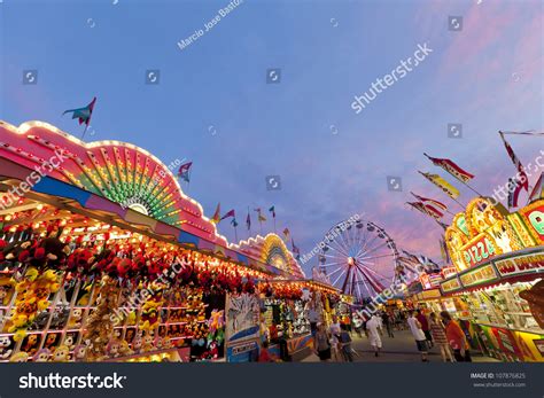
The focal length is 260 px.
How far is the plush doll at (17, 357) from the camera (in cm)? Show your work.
Opposite edges: (11, 356), (28, 356)
Physical size ≈ 32.2 cm
Apparent size = 28 − 11 = 17 px
Distance from the camera = focal length × physical size ÷ apparent size = 260 × 32.2 ÷ 17 = 492.5 cm
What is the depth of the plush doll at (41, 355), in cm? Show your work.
Opposite edges: (34, 355), (50, 355)
Physical size ≈ 32.2 cm
Apparent size = 50 − 34 = 16 px
Distance from the camera = focal length × physical size ÷ apparent size = 260 × 32.2 ÷ 16 = 523.2 cm
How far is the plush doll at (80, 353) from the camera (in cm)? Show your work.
Opposite edges: (80, 343), (79, 362)
Physical size ≈ 39.1 cm
Apparent size = √((80 − 79)² + (362 − 343)²) = 19 px
Distance from the camera = focal length × physical size ÷ apparent size = 260 × 39.1 ÷ 19 = 535.1 cm
